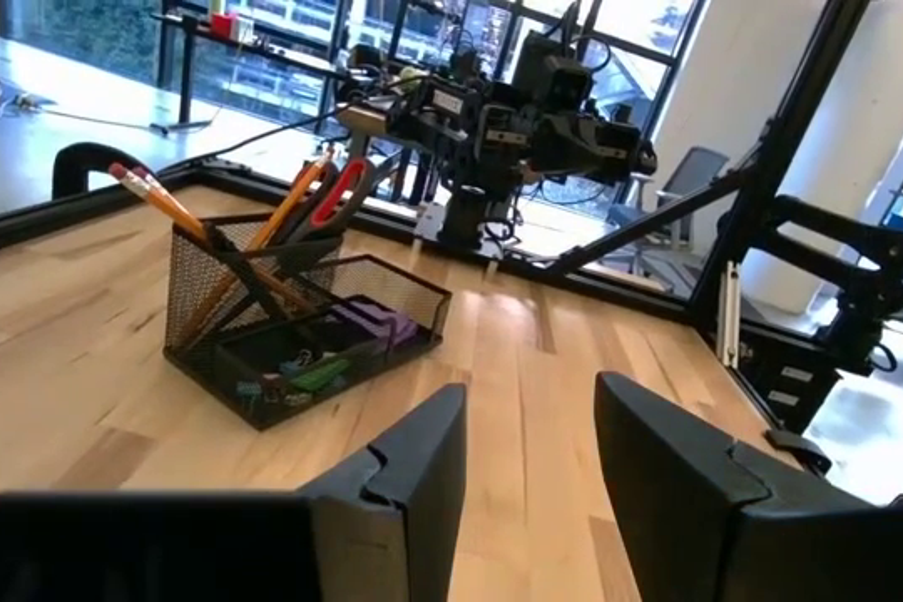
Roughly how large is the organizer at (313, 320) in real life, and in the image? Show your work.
Physical size ~ 17.3 cm
Opposite edges: (169, 293), (400, 363)
Size in the image = sqrt((400 - 169)**2 + (363 - 293)**2) = 241 px
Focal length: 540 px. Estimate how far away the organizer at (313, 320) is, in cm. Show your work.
Distance from the camera = focal length * physical size / size in the image = 540 * 17.3 / 241 = 38.8 cm
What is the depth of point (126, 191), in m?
0.590
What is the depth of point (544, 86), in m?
0.597
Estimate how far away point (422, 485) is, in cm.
6.1
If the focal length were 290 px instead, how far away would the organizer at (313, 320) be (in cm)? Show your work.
Distance from the camera = focal length * physical size / size in the image = 290 * 17.3 / 241 = 20.8 cm
